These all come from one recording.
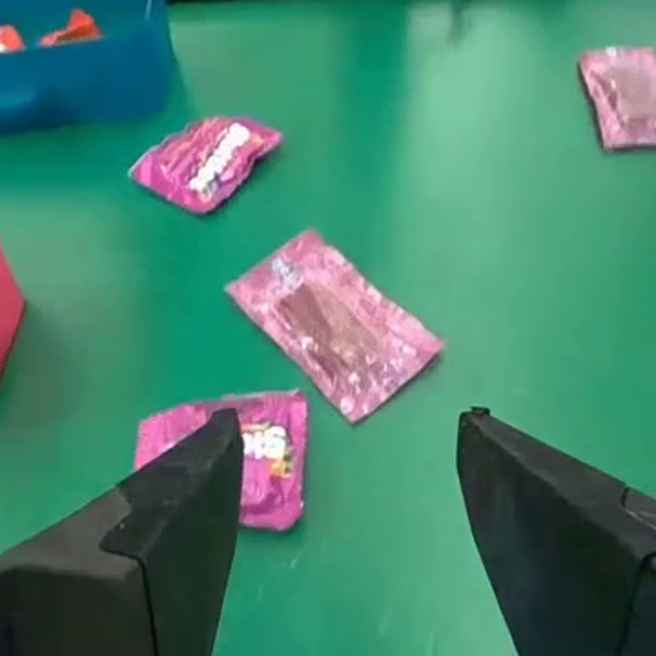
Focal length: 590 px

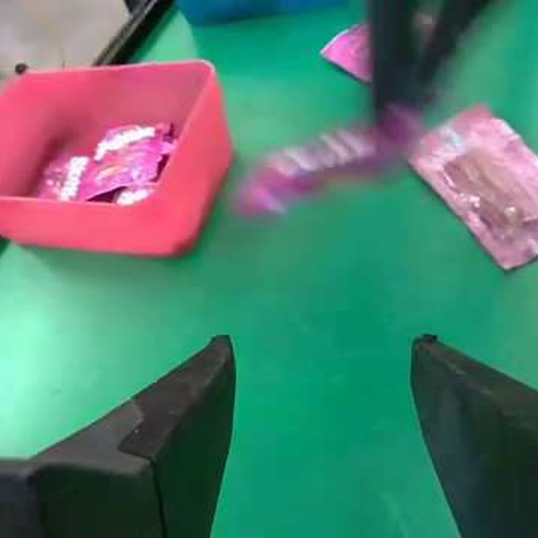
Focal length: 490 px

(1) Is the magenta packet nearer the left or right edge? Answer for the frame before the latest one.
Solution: left
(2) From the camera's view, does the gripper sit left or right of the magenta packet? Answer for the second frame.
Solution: left
